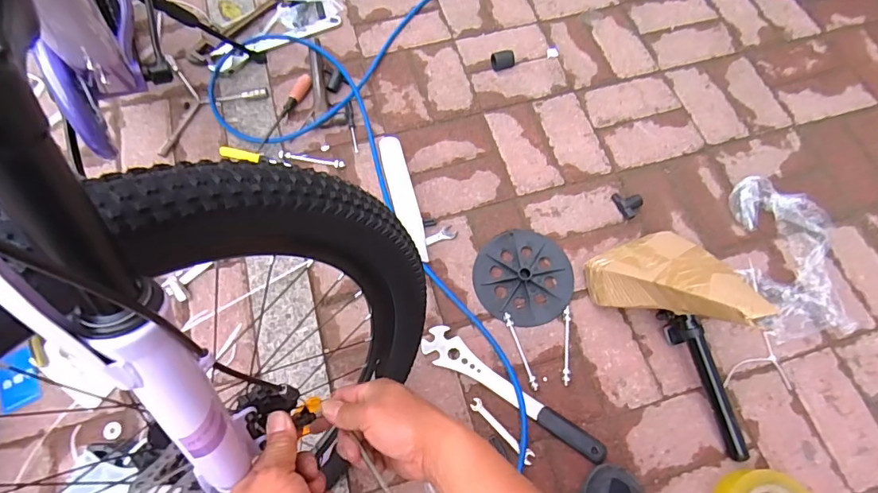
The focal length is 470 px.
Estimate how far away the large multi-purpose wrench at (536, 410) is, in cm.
72.9
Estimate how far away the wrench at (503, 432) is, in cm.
71.0
